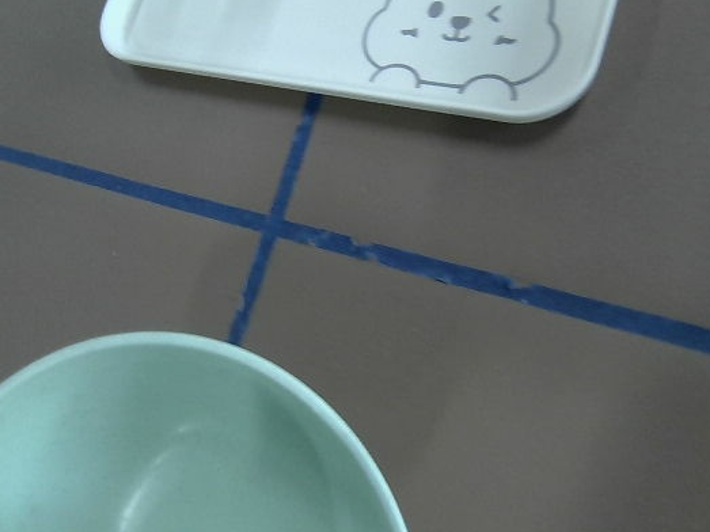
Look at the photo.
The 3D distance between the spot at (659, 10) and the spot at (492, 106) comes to 3.3 in.
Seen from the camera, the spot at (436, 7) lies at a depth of 12.8 in.
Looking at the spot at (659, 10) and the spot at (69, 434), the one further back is the spot at (659, 10).
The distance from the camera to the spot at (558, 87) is 11.4 in.
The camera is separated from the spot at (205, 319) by 13.2 in.
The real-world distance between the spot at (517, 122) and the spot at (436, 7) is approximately 3.3 in.
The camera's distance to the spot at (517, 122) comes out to 11.4 in.
